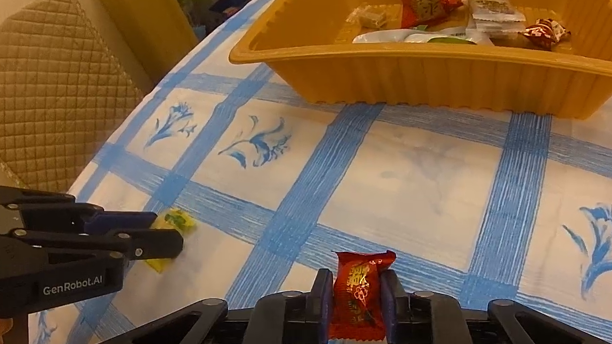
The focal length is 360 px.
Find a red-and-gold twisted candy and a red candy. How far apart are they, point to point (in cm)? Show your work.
Red-and-gold twisted candy: pixel (545, 32), depth ~ 24.7 cm
Red candy: pixel (360, 294), depth ~ 12.8 cm
Difference in the image plane ~ 22.8 cm
Depth difference = 24.7 - 12.8 = 11.9 cm
Distance = sqrt(difference in the image plane**2 + depth difference**2) = sqrt(22.8**2 + 11.9**2) = 25.7 cm
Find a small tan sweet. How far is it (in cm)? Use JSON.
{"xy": [373, 17], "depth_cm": 31.6}
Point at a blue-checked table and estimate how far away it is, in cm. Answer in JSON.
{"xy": [429, 186], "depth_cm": 20.9}
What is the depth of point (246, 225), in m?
0.222
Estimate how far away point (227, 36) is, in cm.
39.3
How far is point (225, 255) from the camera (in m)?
0.213
